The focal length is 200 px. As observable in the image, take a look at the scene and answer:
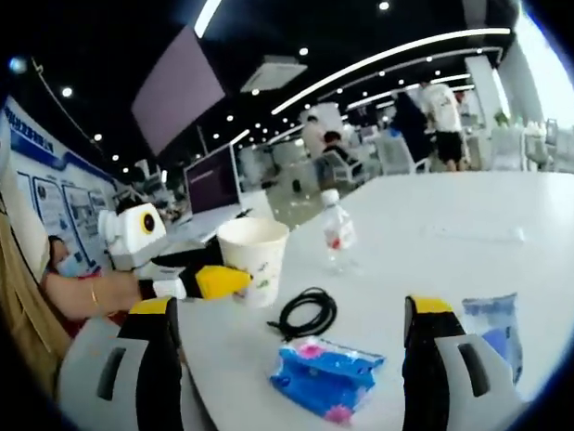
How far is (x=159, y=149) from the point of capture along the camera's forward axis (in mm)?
729

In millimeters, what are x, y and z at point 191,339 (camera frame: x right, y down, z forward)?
(-200, 259, 317)

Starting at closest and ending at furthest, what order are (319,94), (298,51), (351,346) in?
(351,346) → (298,51) → (319,94)

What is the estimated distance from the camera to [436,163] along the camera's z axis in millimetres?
1987

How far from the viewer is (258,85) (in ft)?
9.456

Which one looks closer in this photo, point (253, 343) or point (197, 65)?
point (253, 343)

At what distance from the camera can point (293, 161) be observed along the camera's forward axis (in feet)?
15.524

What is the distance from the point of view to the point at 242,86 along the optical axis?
2.753m

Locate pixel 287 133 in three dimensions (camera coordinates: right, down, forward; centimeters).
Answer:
(-0.3, -202.6, 457.3)

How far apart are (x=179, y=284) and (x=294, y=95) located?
4869 millimetres

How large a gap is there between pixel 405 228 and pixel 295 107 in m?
4.783

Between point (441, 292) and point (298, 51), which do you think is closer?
point (441, 292)

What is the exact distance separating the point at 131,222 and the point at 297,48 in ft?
11.082

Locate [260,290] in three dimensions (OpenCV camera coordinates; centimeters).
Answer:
(-2.6, 7.2, 17.9)

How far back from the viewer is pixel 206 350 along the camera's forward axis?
28.2cm

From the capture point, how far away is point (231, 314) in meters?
0.377

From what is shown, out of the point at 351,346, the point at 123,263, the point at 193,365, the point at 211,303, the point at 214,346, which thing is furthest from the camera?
the point at 211,303

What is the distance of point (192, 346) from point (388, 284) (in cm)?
39.8

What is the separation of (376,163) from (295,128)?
249.9 centimetres

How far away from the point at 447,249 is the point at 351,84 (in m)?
5.338

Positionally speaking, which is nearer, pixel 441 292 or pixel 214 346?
pixel 441 292

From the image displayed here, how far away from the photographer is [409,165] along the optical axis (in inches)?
72.54

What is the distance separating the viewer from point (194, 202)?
82.0 cm
